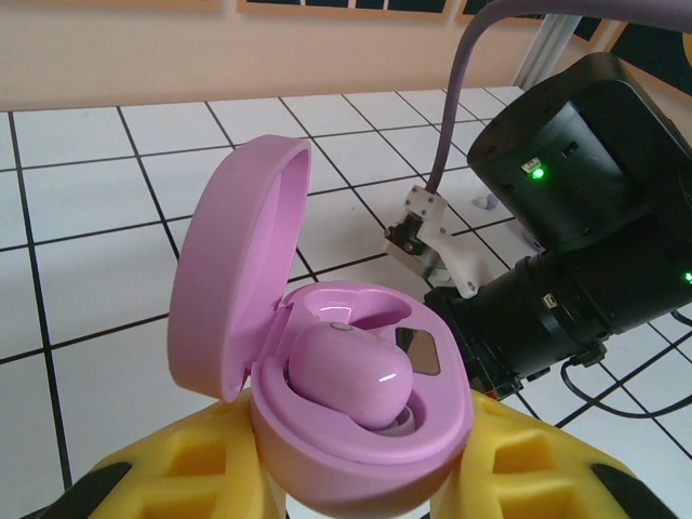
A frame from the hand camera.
If the robot picked up the lid at (241, 240), it would carry it to the earbud at (351, 372) by moving it to the right in the frame.
Vertical direction in the photo, the lid at (241, 240) to the earbud at (351, 372): down.
Sliding the pink charging case at (337, 460) over to the lid at (241, 240) would move it in the image in this vertical direction: up.
